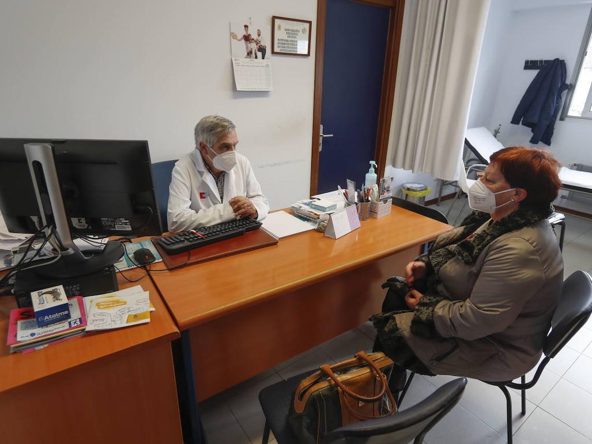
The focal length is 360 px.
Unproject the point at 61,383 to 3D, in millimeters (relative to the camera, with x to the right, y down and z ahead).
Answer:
(-604, 415, 926)

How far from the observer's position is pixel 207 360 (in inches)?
55.3

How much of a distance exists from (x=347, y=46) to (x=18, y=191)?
2753mm

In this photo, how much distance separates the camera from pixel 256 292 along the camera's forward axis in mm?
1240

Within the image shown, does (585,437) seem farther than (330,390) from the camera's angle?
Yes

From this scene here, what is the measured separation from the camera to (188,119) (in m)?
2.46

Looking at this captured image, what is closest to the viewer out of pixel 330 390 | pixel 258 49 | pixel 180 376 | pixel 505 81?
pixel 330 390

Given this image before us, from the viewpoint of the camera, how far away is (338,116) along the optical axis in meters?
3.29

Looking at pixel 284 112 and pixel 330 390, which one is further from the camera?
pixel 284 112

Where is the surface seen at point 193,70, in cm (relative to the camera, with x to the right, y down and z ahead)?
(-68, -101, 238)

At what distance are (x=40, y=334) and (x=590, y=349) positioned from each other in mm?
2725

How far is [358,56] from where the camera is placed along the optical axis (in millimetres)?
3188

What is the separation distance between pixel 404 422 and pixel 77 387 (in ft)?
2.75

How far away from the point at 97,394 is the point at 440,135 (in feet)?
10.5

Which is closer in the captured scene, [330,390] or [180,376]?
[330,390]

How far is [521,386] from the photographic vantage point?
4.41ft

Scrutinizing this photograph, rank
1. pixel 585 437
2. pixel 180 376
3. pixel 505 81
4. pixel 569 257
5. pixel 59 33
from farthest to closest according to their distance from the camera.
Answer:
pixel 505 81 > pixel 569 257 > pixel 59 33 > pixel 585 437 > pixel 180 376

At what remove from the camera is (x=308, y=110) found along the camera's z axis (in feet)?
9.83

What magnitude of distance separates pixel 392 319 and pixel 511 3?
453cm

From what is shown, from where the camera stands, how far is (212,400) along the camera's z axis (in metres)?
1.71

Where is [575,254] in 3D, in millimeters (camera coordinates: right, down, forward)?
(2588, 295, 3267)

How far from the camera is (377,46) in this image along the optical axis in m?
3.29

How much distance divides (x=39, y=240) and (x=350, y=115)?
2.72m
